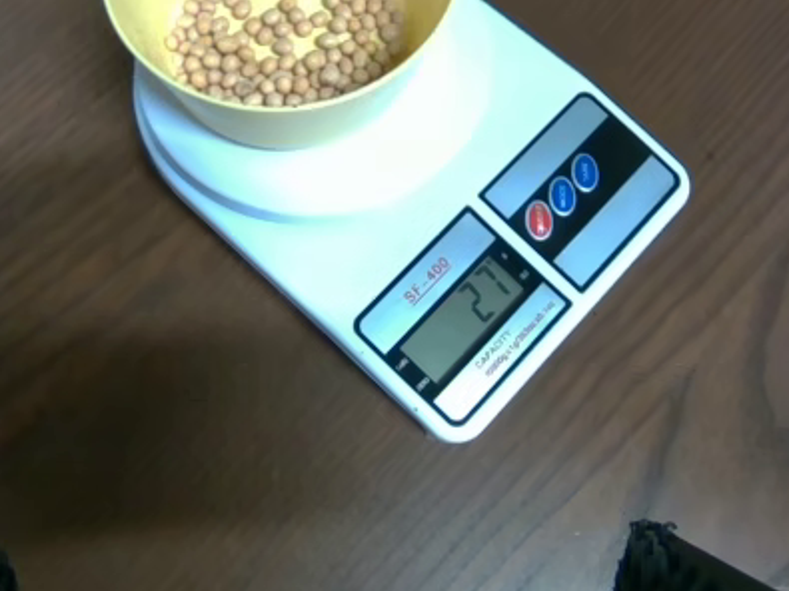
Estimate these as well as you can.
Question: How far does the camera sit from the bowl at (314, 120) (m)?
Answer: I'd estimate 0.204 meters.

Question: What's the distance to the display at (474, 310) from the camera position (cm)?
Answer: Its depth is about 24.6 centimeters.

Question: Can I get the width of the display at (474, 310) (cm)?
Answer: roughly 1.9 centimeters

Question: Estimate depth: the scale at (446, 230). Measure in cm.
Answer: Estimated at 25.2 centimeters.

